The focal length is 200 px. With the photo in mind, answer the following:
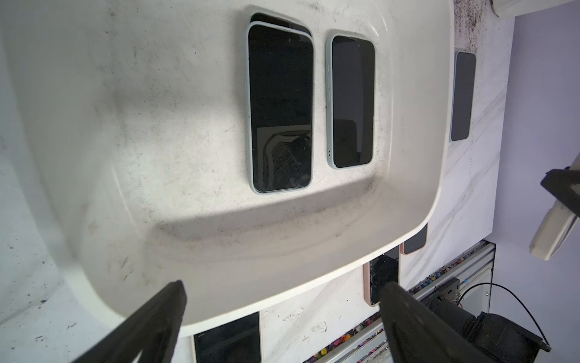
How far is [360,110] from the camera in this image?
0.894 feet

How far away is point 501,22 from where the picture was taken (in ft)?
1.441

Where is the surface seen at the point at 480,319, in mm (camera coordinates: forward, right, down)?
(363, 348, 236)

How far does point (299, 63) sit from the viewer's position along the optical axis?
0.216 m

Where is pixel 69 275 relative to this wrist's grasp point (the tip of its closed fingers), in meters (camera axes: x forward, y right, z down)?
(0.009, -0.111, -0.004)

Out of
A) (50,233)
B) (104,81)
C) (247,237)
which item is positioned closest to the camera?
(50,233)

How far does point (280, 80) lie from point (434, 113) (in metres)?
0.205

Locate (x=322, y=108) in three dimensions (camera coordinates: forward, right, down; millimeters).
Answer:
(256, 46, -83)

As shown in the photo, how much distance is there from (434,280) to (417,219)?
31.9cm

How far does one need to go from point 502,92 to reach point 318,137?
0.551 metres

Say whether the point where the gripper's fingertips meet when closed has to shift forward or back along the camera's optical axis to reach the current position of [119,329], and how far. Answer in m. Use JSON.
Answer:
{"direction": "back", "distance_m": 0.031}

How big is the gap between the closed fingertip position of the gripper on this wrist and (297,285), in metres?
0.086

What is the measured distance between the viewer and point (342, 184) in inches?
11.28

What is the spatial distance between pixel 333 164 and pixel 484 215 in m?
0.538

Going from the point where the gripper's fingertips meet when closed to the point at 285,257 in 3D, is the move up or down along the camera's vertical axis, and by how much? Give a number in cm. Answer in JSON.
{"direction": "down", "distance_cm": 2.4}

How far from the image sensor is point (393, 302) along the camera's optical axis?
3.67 inches

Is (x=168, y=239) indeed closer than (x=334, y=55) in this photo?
Yes

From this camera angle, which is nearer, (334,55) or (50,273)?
(50,273)

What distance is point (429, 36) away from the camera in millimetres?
246

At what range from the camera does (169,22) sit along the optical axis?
172mm

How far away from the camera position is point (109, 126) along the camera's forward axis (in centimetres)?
16.3

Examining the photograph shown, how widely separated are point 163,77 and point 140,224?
120 millimetres

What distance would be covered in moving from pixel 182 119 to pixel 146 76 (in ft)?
0.130

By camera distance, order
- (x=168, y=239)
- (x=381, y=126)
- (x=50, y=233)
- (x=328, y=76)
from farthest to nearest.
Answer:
(x=381, y=126), (x=328, y=76), (x=168, y=239), (x=50, y=233)

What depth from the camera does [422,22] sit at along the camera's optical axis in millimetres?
244

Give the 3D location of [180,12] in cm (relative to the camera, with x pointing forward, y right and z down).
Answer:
(17.4, -9.0, -13.4)

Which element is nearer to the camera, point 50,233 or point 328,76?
point 50,233
